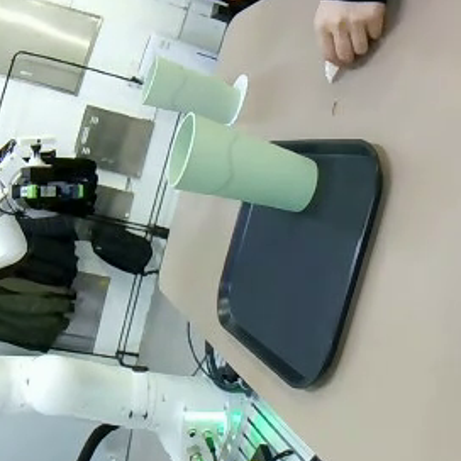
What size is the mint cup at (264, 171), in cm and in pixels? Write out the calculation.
True size ≈ 17.3 cm
Edge pixels: (171, 148), (316, 184)
Size in the image = √((316 − 171)² + (184 − 148)²) = 149 px
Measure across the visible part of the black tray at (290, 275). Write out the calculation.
True size ≈ 26.4 cm
Edge pixels: (264, 364), (329, 141)
Size in the image = √((329 − 264)² + (364 − 141)²) = 232 px
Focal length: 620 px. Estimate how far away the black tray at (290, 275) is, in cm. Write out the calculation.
Depth = focal length × true size ÷ size in the image = 620 × 26.4 ÷ 232 = 70.6 cm
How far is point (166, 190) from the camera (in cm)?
452.5
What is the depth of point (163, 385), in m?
1.109
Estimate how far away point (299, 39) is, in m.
0.836
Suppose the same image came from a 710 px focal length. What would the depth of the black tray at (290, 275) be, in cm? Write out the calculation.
Depth = focal length × true size ÷ size in the image = 710 × 26.4 ÷ 232 = 80.8 cm
